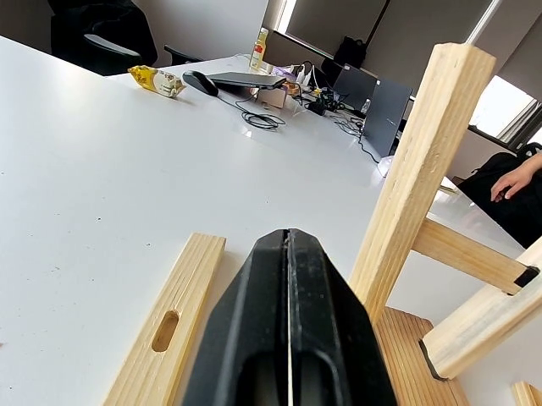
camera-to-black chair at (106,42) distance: 101.5 cm
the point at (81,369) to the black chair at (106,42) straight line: 130.4 cm
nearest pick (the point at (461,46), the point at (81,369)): the point at (461,46)
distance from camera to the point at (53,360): 15.0 cm
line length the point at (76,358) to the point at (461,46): 27.6 cm
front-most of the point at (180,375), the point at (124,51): the point at (180,375)
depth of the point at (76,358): 15.6 cm
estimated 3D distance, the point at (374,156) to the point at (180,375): 89.5 cm
